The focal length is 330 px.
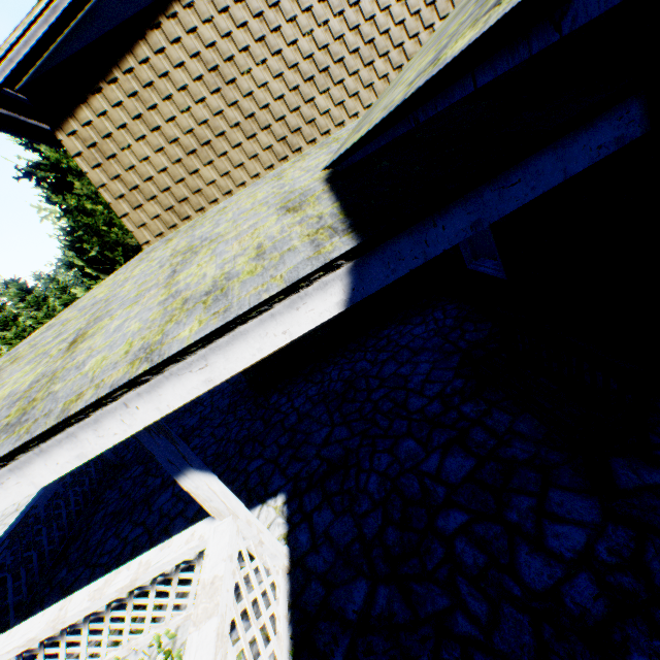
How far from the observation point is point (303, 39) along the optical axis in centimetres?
580

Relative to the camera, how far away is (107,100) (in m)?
5.67

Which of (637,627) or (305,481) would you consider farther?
(305,481)

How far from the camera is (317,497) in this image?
4480 mm

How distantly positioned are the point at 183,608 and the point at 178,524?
1568 millimetres

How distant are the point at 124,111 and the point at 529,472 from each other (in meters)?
8.06

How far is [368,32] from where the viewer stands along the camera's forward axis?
5910 mm

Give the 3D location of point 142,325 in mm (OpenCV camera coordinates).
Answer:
(-1597, -40, 2816)

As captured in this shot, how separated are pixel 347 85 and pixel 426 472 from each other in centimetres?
668

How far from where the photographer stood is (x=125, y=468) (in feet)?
27.5

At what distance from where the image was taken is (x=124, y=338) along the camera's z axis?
2.78 m

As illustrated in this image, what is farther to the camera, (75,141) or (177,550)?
(75,141)

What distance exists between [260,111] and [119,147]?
2615 mm

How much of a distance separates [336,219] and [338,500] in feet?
11.5

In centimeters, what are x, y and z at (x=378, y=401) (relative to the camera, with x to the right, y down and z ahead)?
(82, 120, 551)

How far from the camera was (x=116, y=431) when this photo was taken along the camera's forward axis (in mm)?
2291

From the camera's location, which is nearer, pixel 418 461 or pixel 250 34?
pixel 418 461

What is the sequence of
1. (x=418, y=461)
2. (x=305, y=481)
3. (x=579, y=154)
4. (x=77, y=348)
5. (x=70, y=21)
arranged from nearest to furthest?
1. (x=579, y=154)
2. (x=77, y=348)
3. (x=418, y=461)
4. (x=305, y=481)
5. (x=70, y=21)

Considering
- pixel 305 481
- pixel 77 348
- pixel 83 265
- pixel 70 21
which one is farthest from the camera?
pixel 83 265

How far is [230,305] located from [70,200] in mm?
18509

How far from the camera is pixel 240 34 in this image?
5.64m

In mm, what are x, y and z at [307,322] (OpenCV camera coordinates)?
(-150, -52, 2236)

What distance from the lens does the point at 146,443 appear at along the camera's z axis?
118 inches
